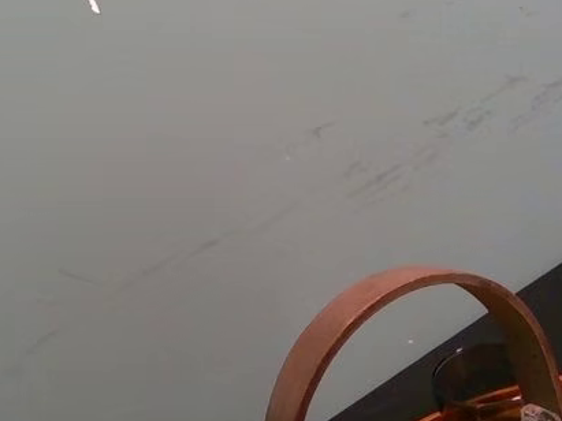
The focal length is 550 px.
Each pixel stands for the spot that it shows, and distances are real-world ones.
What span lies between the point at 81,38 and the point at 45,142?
68 millimetres

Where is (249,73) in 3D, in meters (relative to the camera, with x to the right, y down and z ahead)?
(-0.022, -0.093, 0.377)

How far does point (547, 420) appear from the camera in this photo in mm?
194

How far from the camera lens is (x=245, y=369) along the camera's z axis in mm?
404

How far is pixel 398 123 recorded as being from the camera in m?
0.430

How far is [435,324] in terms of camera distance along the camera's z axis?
0.466m

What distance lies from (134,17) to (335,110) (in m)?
0.154

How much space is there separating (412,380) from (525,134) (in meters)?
0.229

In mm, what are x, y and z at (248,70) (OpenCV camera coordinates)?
(-23, -95, 376)

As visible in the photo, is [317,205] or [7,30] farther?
[317,205]

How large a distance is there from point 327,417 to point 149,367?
0.154 m

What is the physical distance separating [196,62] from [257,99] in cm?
4.9

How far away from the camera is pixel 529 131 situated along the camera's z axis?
482 mm

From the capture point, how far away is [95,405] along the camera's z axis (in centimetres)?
36.3

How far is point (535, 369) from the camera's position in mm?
232

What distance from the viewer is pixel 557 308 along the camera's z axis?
1.462 feet

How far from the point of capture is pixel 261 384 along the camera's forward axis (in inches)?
16.15

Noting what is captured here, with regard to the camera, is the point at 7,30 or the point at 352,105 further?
the point at 352,105

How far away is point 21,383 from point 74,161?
0.500ft

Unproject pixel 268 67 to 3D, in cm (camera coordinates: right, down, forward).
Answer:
(-0.9, -9.8, 38.1)
